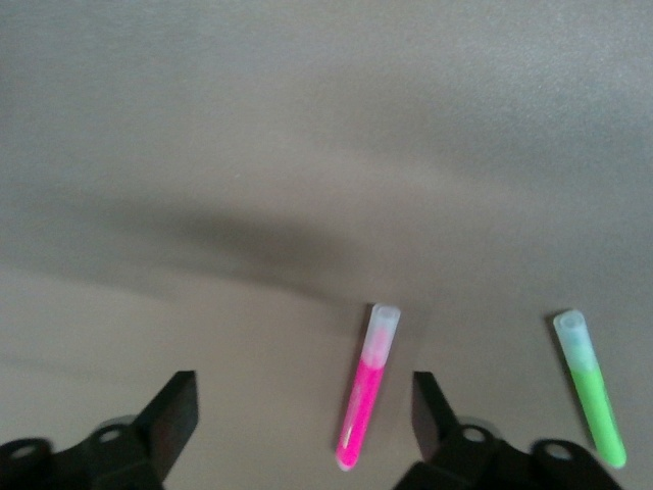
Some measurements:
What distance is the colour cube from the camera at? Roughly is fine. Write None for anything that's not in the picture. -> None
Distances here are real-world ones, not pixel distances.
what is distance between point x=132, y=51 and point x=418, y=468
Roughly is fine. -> 7 in
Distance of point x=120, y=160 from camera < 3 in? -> no
